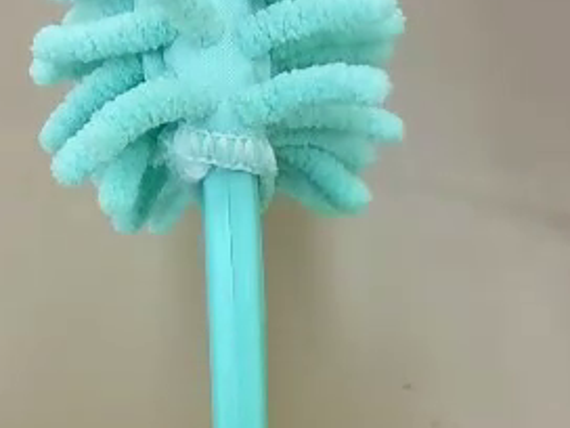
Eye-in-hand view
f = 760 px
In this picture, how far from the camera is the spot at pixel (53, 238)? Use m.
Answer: 0.405 m
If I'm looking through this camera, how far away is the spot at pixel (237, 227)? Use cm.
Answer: 13.3 cm
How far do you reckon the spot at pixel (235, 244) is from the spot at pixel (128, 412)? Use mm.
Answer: 286 mm
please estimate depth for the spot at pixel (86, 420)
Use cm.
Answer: 39.2 cm
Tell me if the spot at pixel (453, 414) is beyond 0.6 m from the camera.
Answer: no
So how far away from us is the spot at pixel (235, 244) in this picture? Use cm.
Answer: 13.2 cm
